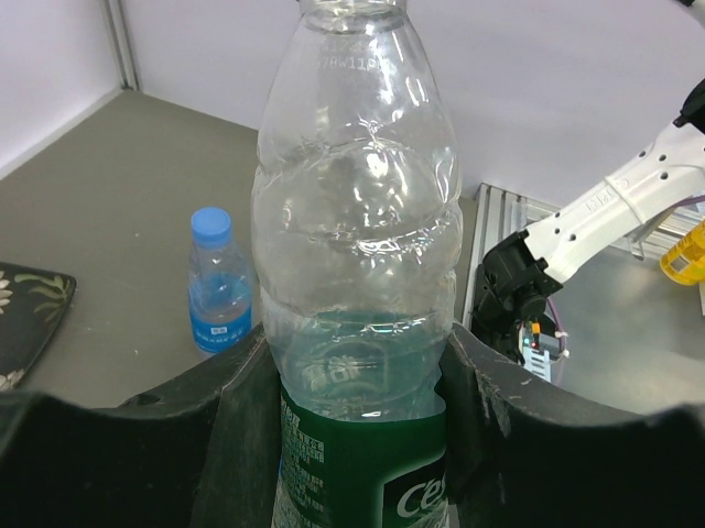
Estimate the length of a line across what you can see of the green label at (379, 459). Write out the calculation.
Actual span: about 4.2 cm
Opposite edges: (283, 458), (444, 460)
Span in the image = sqrt((444 - 283)^2 + (460 - 458)^2) = 161 px
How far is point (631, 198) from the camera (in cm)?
43.1
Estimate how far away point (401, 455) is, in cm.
10.0
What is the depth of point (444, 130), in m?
0.107
